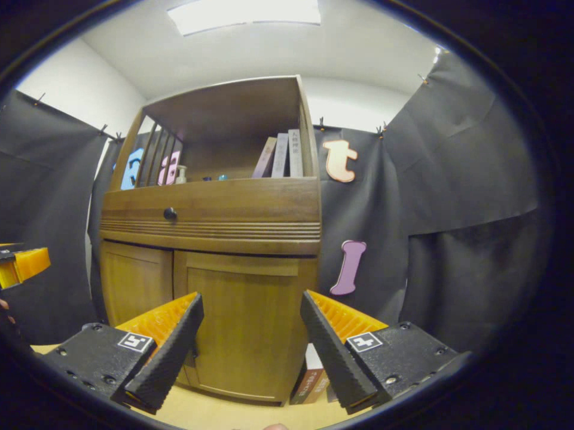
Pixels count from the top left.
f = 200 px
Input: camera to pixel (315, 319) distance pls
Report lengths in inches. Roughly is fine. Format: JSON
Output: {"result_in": 4}
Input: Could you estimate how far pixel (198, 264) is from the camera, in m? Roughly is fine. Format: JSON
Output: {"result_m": 0.30}
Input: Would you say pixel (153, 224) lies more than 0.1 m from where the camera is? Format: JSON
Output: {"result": true}
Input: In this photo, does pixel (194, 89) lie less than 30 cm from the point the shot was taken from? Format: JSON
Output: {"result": false}
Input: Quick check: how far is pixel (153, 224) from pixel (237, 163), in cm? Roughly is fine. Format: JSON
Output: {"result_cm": 52}
